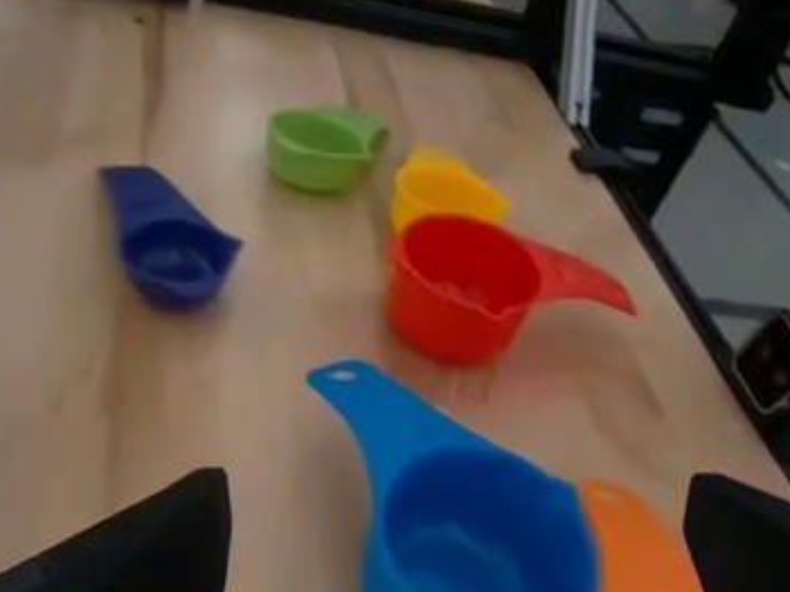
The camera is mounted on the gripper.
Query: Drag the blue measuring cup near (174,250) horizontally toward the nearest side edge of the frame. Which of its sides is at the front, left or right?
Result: left
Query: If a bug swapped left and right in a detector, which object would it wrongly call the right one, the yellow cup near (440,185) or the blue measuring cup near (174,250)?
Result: the blue measuring cup
